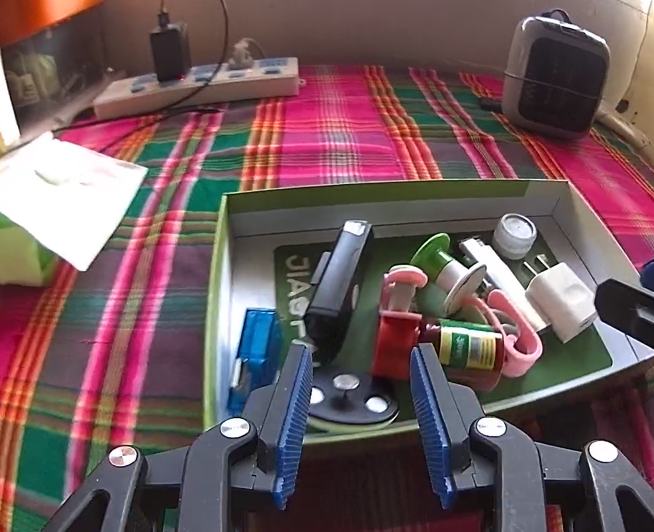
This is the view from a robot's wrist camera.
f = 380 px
> Please report the distance between the lens and the green-rimmed box at column 538, row 194. In cm, please.
24.2cm.
> Which is nearer to us in this shot, the pink clip at column 519, row 337 or the power strip at column 198, row 83?
The pink clip.
> If you measured from the camera, would the small heater at column 556, row 85 or the small round jar at column 514, row 233 be closer?
The small round jar.
